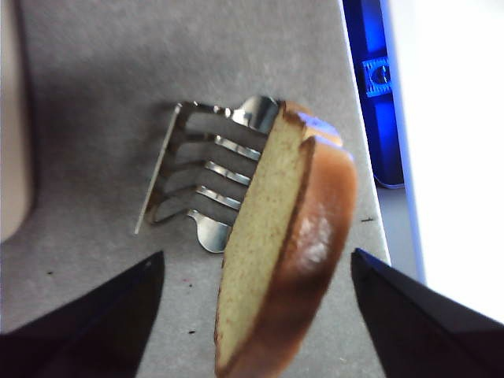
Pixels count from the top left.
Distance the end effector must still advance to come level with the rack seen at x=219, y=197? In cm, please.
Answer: About 12.4 cm
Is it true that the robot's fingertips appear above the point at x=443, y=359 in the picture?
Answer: Yes
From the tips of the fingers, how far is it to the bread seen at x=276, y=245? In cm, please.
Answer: About 2.7 cm
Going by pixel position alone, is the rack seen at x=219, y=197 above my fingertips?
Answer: Yes
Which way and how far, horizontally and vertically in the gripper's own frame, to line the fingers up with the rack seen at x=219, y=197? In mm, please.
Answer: 28 mm to the left / 23 mm down
